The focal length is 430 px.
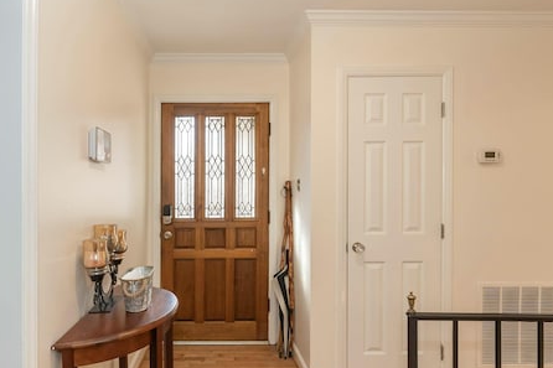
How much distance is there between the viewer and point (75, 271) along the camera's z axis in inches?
68.5

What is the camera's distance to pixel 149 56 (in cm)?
371

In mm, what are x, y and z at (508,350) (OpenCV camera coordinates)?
(1601, 1154, 3076)

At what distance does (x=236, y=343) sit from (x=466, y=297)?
1.96 metres

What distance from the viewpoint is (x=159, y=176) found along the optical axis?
151 inches

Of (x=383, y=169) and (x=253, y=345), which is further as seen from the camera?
(x=253, y=345)

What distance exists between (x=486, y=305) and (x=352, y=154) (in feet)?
4.60

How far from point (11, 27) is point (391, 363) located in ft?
9.58

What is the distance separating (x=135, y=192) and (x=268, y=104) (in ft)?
4.93

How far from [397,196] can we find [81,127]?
6.95 ft

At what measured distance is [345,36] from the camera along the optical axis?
10.2ft

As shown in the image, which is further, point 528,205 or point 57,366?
point 528,205

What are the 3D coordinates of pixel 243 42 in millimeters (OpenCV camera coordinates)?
(-278, -1155, 3633)

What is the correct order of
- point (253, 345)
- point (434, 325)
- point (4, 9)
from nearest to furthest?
point (4, 9)
point (434, 325)
point (253, 345)

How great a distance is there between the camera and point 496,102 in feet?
10.4

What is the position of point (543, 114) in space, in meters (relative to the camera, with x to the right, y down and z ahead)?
(1.84, -0.47, 3.19)

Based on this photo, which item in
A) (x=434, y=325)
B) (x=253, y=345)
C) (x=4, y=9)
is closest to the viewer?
(x=4, y=9)

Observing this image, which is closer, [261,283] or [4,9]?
[4,9]

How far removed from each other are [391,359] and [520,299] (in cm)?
99

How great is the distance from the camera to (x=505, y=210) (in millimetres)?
3142

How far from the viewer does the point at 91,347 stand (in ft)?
4.97

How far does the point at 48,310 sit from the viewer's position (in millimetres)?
1452

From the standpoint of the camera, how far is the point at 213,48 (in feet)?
12.3
